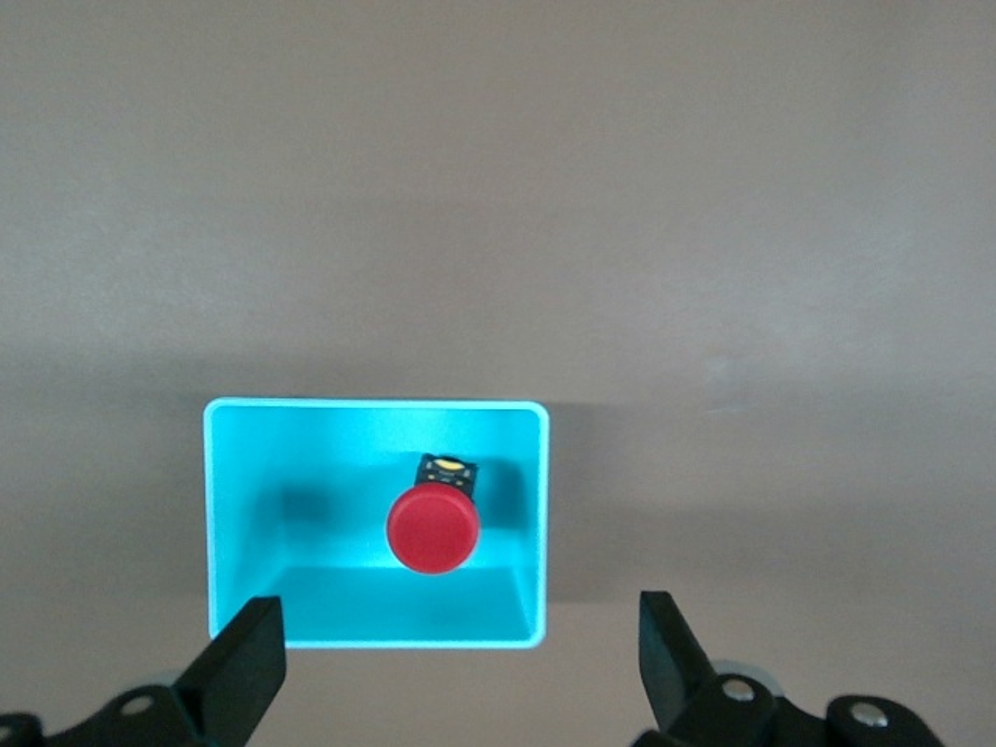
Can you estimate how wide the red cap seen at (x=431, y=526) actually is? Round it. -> Roughly 0.04 m.
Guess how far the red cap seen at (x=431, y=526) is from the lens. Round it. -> Roughly 0.24 m.
